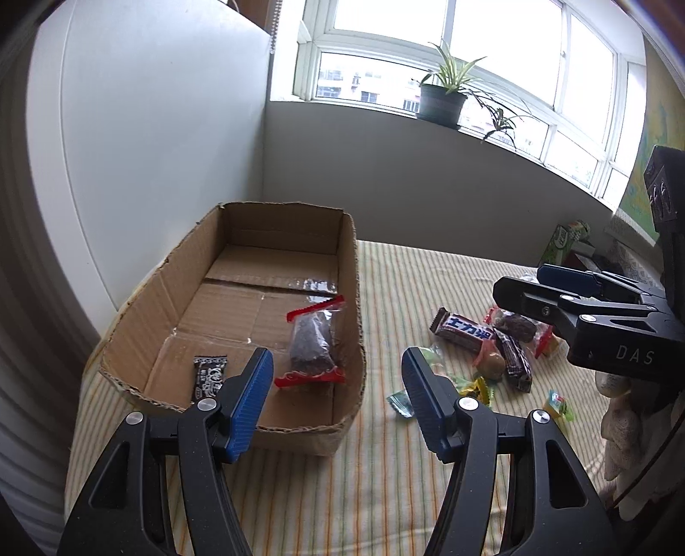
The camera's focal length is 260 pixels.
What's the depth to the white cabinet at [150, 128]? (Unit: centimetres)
Close to 19.8 cm.
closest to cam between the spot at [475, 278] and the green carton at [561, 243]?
Pretty sure it's the spot at [475, 278].
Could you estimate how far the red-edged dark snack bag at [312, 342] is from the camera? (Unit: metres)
Looks like 0.180 m.
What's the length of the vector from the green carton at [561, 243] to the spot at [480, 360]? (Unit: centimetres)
That's roughly 93.7 cm.
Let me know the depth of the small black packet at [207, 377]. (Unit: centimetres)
The small black packet at [207, 377] sits about 17.0 cm away.
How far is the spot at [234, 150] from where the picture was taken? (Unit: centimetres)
That's 46.8 cm.
